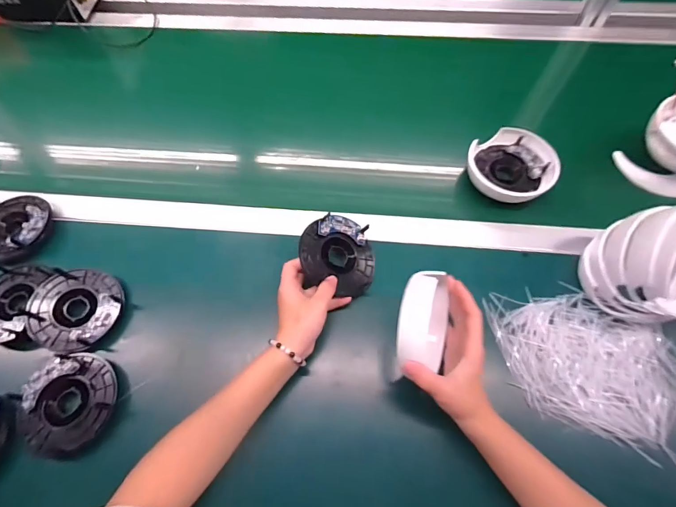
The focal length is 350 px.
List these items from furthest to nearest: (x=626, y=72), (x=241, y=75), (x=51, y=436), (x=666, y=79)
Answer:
(x=241, y=75), (x=626, y=72), (x=666, y=79), (x=51, y=436)

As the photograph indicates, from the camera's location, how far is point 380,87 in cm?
105.8

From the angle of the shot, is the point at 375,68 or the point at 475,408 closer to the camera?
the point at 475,408

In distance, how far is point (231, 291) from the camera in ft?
1.837

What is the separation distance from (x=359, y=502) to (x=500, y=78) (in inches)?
37.49

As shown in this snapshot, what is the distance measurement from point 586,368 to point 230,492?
0.405 meters

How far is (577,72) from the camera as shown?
28.69 inches

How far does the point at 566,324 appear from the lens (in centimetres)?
42.2

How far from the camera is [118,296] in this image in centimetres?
43.7

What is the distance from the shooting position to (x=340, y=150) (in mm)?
1172

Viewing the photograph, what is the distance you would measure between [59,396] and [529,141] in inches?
26.98

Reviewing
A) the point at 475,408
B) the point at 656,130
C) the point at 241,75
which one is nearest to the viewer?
the point at 475,408

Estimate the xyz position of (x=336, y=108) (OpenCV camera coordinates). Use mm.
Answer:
(-4, -452, 1109)

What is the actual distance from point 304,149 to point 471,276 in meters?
0.855

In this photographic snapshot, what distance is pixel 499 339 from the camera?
0.420 metres

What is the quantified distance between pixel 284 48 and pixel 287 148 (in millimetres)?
280

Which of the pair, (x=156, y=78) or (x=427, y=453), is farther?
(x=156, y=78)

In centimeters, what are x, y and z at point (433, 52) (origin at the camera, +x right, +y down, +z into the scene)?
(25.6, -53.8, 95.9)

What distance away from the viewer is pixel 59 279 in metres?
0.444

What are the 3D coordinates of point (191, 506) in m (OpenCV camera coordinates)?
(-0.138, 0.238, 0.330)

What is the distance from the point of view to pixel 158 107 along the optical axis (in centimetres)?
95.4

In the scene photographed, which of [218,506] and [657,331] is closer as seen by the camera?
[218,506]

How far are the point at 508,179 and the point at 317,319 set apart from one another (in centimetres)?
36.1
